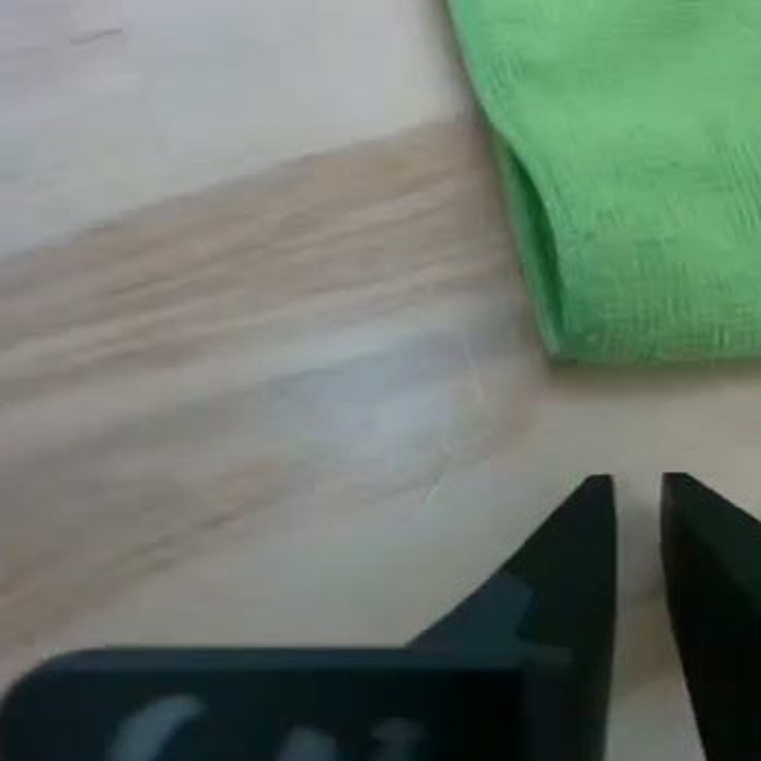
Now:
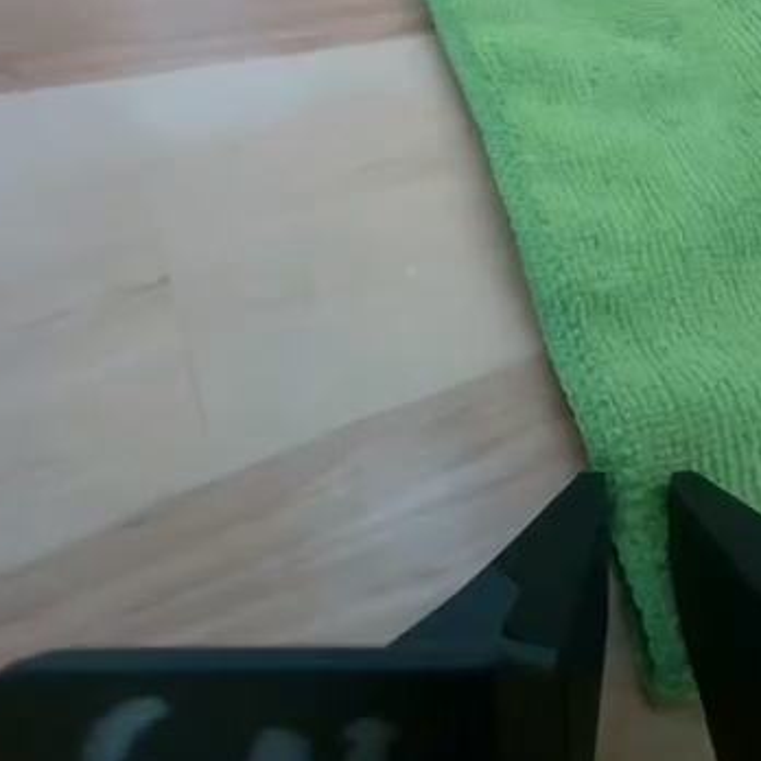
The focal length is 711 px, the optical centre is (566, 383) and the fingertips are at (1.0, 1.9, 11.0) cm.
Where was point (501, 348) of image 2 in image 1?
[432, 107]
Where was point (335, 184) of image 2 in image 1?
out of view
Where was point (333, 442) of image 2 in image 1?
[282, 174]
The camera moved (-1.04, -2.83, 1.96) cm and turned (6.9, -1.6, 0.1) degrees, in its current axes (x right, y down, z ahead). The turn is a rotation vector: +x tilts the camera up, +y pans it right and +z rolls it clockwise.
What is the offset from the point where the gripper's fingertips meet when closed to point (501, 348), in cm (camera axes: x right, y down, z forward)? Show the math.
In image 1: (432, 107)
Lens distortion: small
Without the rotation = (432, 107) rotated by (-6.9, 1.6, -0.1) degrees = (457, 203)
Shift in y = 203 - 348 = -145 px
Pixels from centre = 203 - 383 = -180 px
Depth = (focal length * move down - pixels from centre * move ahead) / shift = (711 * (-2.83) - (-180) * 1.96) / (-145) = (-2012.13 - (-352.8)) / (-145) = -1659.33 / (-145) = 11.4 cm
Right of the camera = (x - centre x) * depth / focal length = (501 - 566) * 11.4 / 711 = -1.0 cm
Down from the camera = (y - centre y) * depth / focal length = (348 - 383) * 11.4 / 711 = -0.6 cm
Offset = (right, down, depth) - fingertips = (-1.0, -0.6, 11.4) - (1.0, 1.9, 11.0) = (-2.0, -2.5, 0.4) cm
Between the fingers? no
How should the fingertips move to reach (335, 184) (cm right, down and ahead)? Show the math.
In image 1: out of view, so can't triangulate
Depth ~ 12.3 cm
Right of the camera = (x - centre x) * depth / focal length = (335 - 566) * 12.3 / 711 = -4.0 cm
Down from the camera = (y - centre y) * depth / focal length = (184 - 383) * 12.3 / 711 = -3.4 cm
Offset = (right, down, depth) - fingertips = (-4.0, -3.4, 12.3) - (1.0, 1.9, 11.0) = (-5.0, -5.3, 1.3) cm
Between the fingers? no
